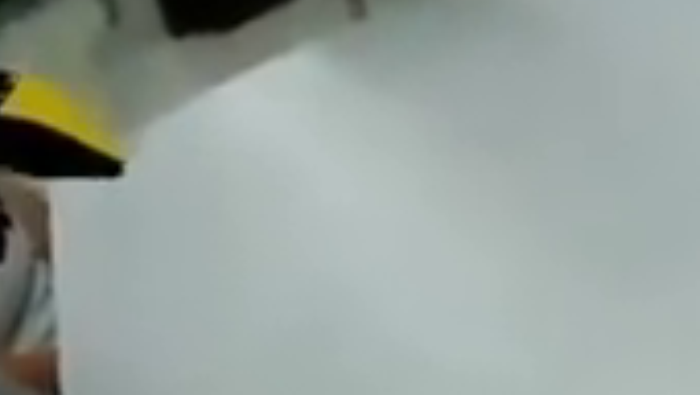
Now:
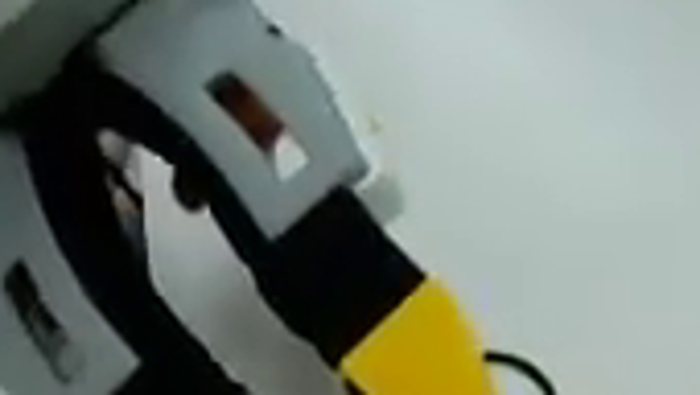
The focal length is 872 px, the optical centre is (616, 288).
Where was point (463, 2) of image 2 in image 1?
[374, 233]
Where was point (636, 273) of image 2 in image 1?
out of view
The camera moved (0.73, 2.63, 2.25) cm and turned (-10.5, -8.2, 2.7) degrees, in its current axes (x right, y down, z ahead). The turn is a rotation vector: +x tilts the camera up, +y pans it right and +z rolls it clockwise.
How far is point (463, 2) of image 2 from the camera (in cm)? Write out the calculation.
Match in image 1: (374, 233)
Lens distortion: too large to triangulate
Depth: about 29.8 cm
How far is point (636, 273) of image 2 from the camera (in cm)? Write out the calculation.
Match in image 1: out of view, so can't triangulate
Depth: about 19.0 cm
